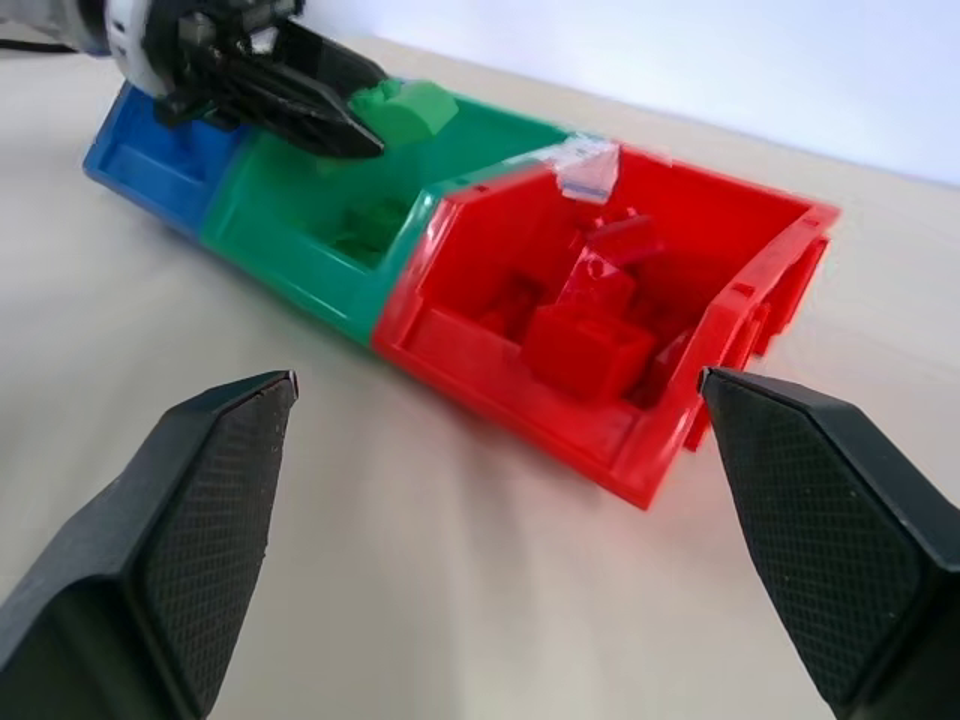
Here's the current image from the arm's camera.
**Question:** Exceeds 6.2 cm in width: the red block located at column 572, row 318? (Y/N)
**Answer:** Y

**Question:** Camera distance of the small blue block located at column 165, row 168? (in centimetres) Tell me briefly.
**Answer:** I'd estimate 29.9 cm.

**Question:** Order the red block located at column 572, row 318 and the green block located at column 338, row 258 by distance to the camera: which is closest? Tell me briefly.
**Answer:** Closer: the red block

